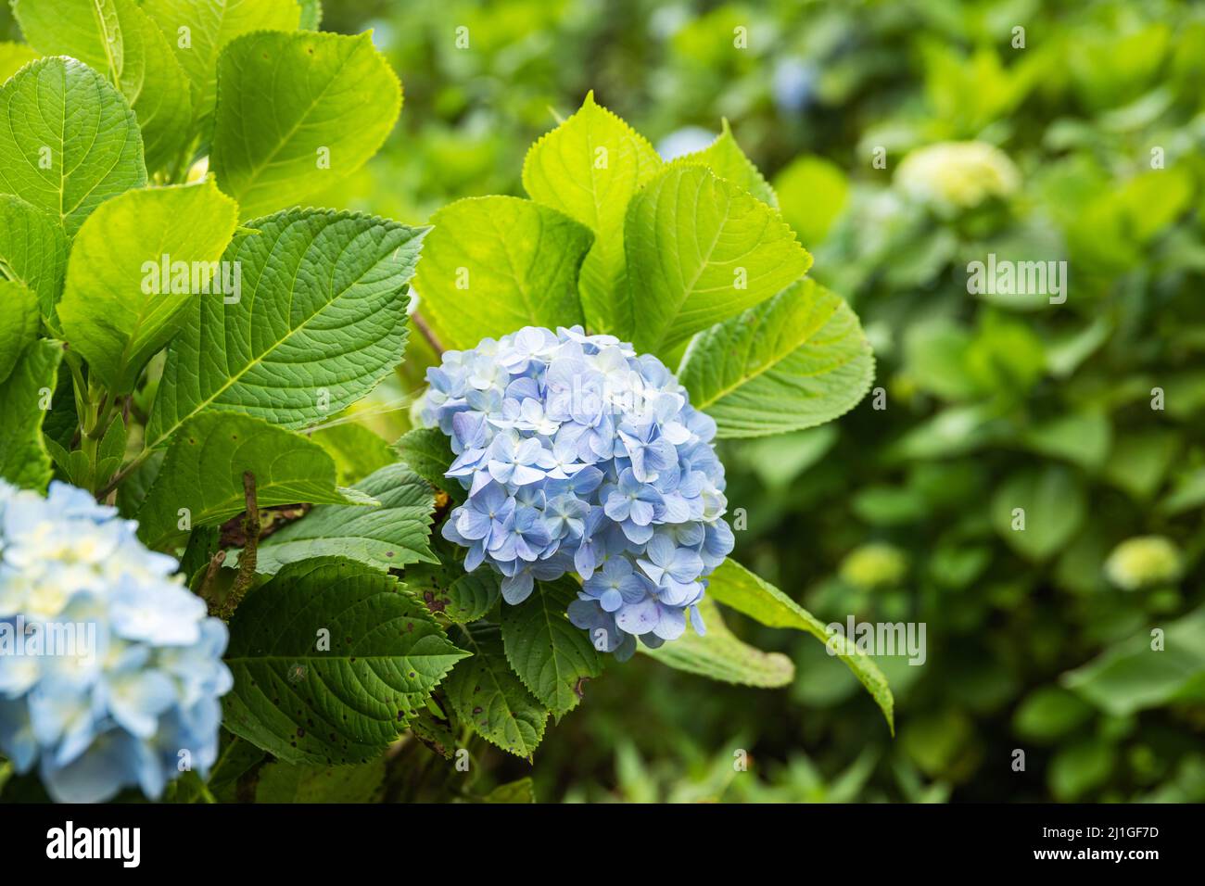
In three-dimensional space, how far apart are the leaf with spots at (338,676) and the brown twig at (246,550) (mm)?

Looks like 73 mm.

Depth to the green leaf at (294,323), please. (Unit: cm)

Depth: 79.0 cm.

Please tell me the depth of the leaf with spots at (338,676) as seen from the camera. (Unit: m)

That's 0.767 m.

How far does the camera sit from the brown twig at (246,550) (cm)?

73.6 cm.

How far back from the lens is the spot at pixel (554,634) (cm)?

79.9 cm from the camera.

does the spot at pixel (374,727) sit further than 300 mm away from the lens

Yes.

